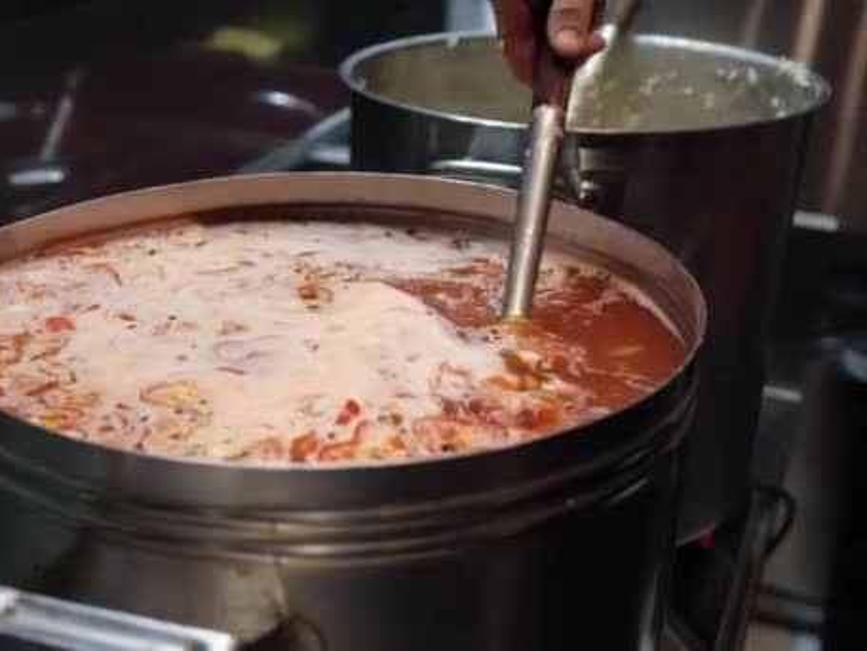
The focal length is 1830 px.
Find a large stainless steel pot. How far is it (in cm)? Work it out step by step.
Pixel: (634, 172)
Endpoints: (432, 35), (770, 297)
Span in the image = √((770 − 432)² + (297 − 35)²) = 428 px
Actual span ≈ 32.8 cm
Depth = focal length × actual span ÷ span in the image = 1830 × 32.8 ÷ 428 = 140.2 cm
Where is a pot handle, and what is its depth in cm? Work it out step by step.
Pixel: (514, 176)
Endpoints: (430, 162), (599, 195)
Span in the image = √((599 − 430)² + (195 − 162)²) = 172 px
Actual span ≈ 12.2 cm
Depth = focal length × actual span ÷ span in the image = 1830 × 12.2 ÷ 172 = 129.8 cm
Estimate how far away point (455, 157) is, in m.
1.32
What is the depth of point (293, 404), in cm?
103.3
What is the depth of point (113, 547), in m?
0.94
